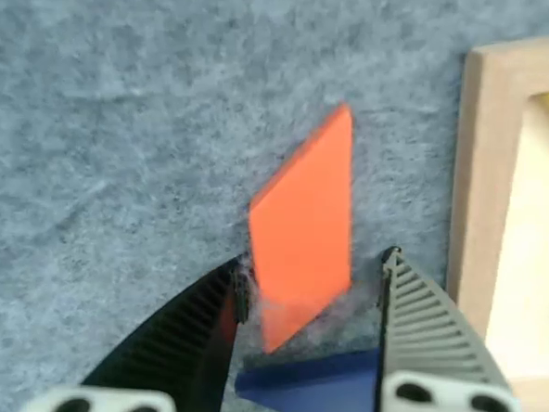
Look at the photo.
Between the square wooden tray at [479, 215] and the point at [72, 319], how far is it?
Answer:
11.9cm.
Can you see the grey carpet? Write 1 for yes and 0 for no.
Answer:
1
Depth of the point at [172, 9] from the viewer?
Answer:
8.7cm.
